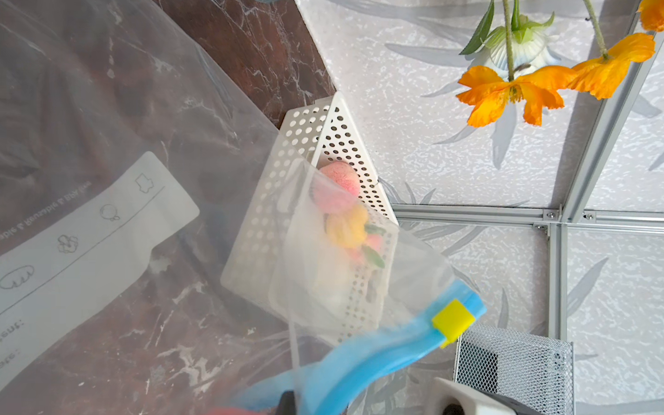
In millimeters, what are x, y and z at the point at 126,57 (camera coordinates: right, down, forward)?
(-163, -110, 240)

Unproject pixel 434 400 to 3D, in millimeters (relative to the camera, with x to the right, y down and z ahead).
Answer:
(50, 90, 154)

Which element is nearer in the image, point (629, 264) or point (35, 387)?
point (35, 387)

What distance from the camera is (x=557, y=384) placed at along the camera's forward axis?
566mm

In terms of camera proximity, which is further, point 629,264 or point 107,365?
point 629,264

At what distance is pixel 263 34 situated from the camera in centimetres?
38.6

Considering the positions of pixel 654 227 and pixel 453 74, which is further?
pixel 654 227

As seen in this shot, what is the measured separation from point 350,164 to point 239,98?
0.675ft

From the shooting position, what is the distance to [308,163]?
0.342 meters

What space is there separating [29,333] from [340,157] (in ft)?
1.312

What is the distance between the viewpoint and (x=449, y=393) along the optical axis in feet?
0.481

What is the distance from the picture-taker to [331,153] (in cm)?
48.8

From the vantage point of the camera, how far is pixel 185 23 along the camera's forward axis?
289 millimetres

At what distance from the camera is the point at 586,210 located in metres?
0.737

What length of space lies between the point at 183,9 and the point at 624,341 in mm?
880

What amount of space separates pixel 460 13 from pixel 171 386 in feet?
1.800

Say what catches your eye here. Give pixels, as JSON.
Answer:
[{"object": "yellow slider", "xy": [453, 320]}]

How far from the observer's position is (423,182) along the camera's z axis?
0.810m
